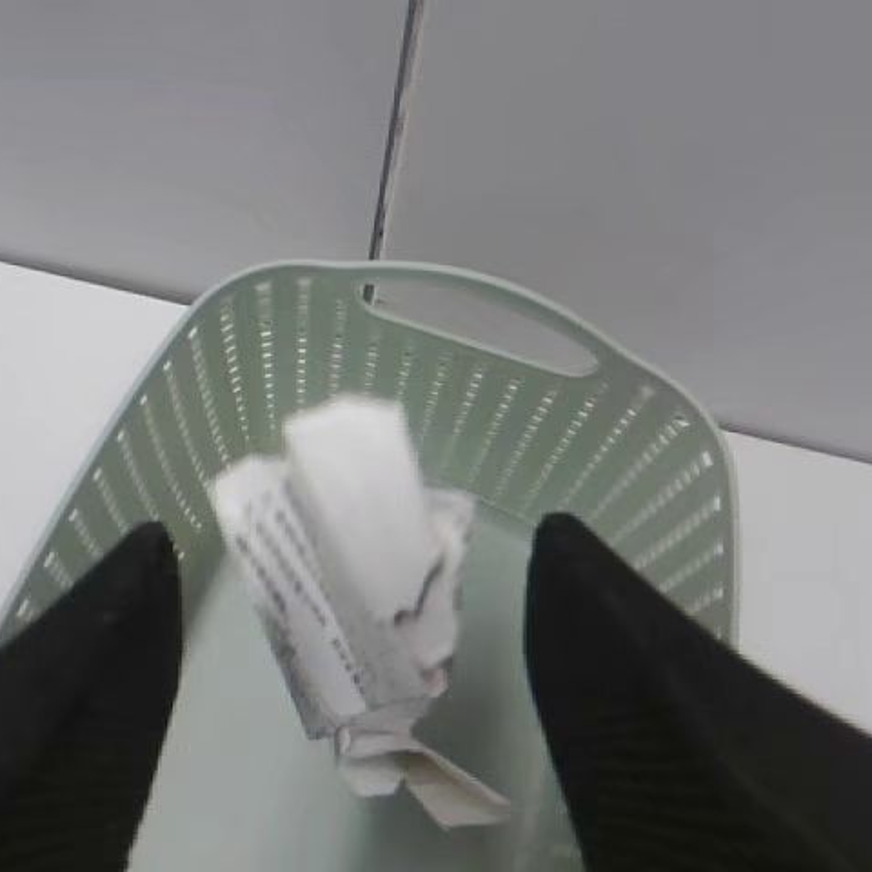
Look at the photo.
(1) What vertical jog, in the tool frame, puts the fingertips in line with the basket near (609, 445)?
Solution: Down: 4.1cm
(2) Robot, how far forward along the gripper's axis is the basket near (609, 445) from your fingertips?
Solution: 12.0cm
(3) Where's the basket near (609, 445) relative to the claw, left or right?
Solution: Right
